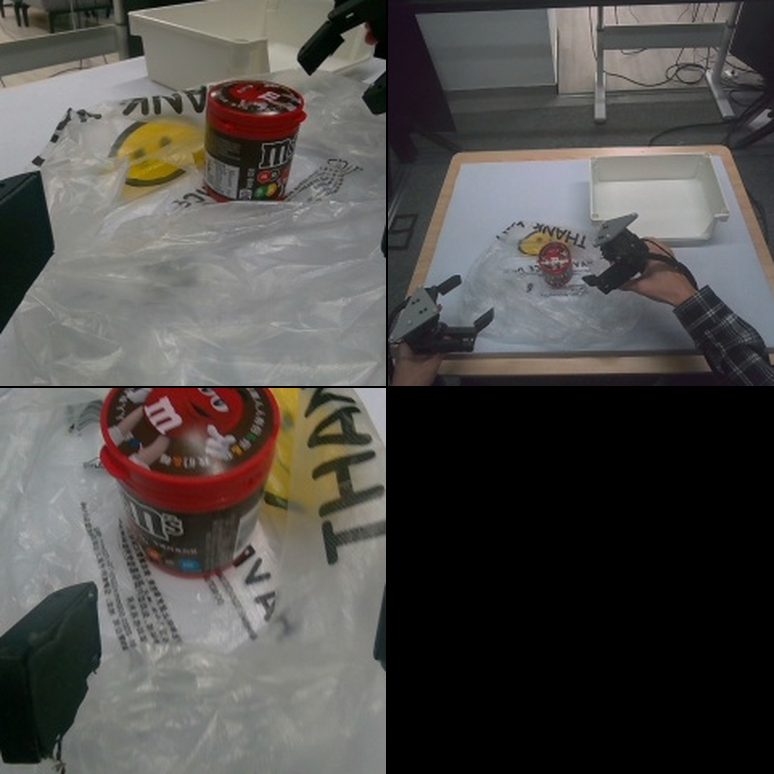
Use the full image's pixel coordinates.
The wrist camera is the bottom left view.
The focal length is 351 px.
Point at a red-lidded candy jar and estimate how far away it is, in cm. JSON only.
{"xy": [192, 477], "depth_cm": 11.2}
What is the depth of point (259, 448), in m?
0.117
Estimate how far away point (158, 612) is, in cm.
16.6
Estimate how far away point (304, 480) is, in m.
0.161
